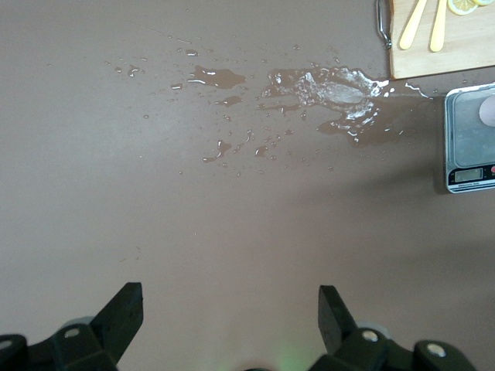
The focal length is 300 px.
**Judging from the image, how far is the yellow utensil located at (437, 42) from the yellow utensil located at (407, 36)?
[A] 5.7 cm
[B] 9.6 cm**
[A] 5.7 cm

